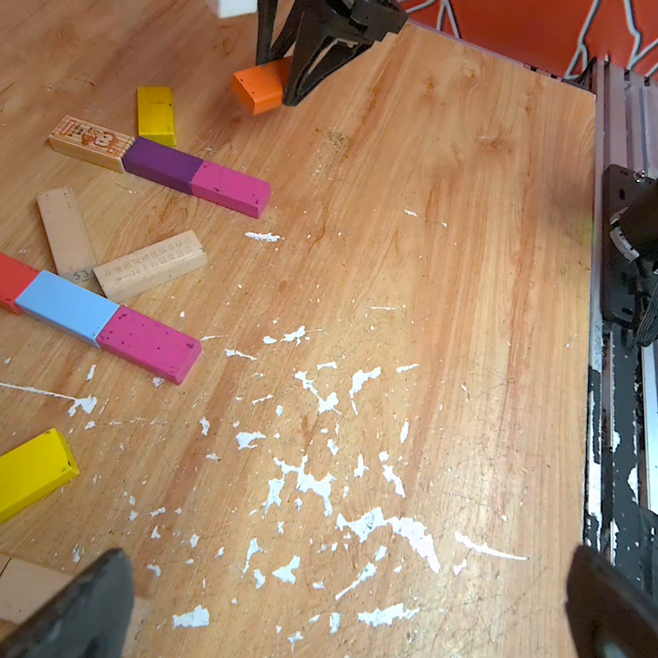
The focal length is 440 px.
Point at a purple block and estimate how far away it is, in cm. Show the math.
Pixel: (155, 161)
Edge pixels: (127, 151), (193, 176)
Apparent span = √((193 − 127)² + (176 − 151)²) = 71 px
Real span ≈ 5.9 cm
Depth = focal length × real span ÷ apparent span = 440 × 5.9 ÷ 71 = 36.6 cm
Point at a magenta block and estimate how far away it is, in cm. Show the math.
Pixel: (150, 344)
Edge pixels: (107, 324), (193, 364)
Apparent span = √((193 − 107)² + (364 − 324)²) = 95 px
Real span ≈ 6.4 cm
Depth = focal length × real span ÷ apparent span = 440 × 6.4 ÷ 95 = 29.6 cm
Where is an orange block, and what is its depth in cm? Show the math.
Pixel: (258, 86)
Edge pixels: (238, 95), (287, 81)
Apparent span = √((287 − 238)² + (95 − 81)²) = 51 px
Real span ≈ 4.1 cm
Depth = focal length × real span ÷ apparent span = 440 × 4.1 ÷ 51 = 35.4 cm
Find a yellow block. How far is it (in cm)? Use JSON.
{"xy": [30, 471], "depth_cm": 24.9}
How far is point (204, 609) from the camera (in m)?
0.246
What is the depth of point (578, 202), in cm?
46.0
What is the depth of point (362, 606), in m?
0.260
